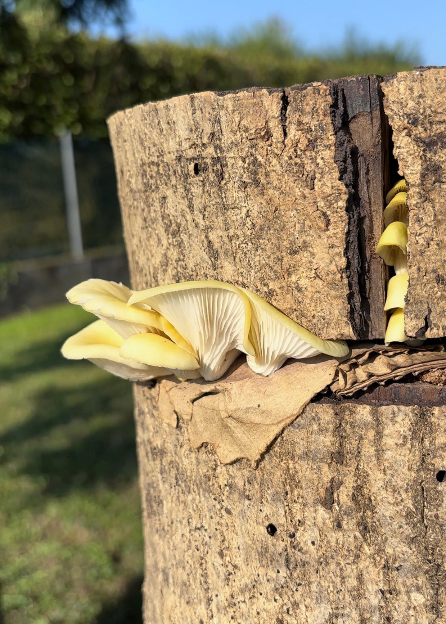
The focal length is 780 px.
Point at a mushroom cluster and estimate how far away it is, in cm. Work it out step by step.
Location: (186, 331)
Edges: (72, 336), (346, 346)
Apparent span = sqrt((346 - 72)**2 + (346 - 336)**2) = 274 px
Actual span ~ 20.2 cm
Distance from the camera = focal length * actual span / apparent span = 780 * 20.2 / 274 = 57.5 cm
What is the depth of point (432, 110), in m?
0.514
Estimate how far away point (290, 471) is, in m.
0.556
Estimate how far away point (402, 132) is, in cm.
52.5
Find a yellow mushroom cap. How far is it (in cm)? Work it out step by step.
Location: (121, 311)
Edges: (73, 286), (193, 351)
Apparent span = sqrt((193 - 73)**2 + (351 - 286)**2) = 136 px
Actual span ~ 10.3 cm
Distance from the camera = focal length * actual span / apparent span = 780 * 10.3 / 136 = 59.1 cm
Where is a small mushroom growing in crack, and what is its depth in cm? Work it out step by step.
Location: (394, 246)
Edges: (393, 222), (397, 274)
Apparent span = sqrt((397 - 393)**2 + (274 - 222)**2) = 52 px
Actual span ~ 3.7 cm
Distance from the camera = focal length * actual span / apparent span = 780 * 3.7 / 52 = 55.5 cm
